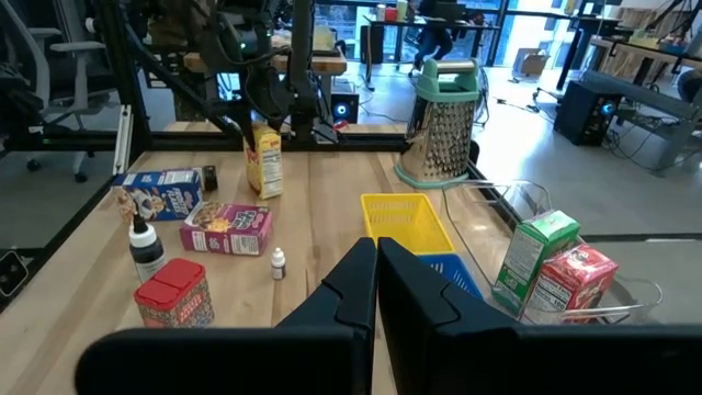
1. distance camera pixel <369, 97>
I'd say 3.49 metres.
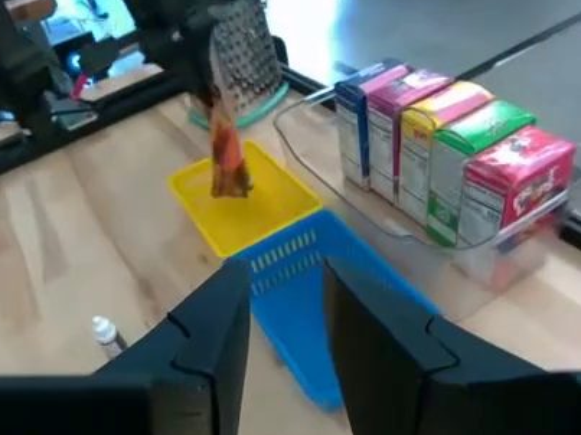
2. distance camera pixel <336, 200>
I'd say 0.53 metres.
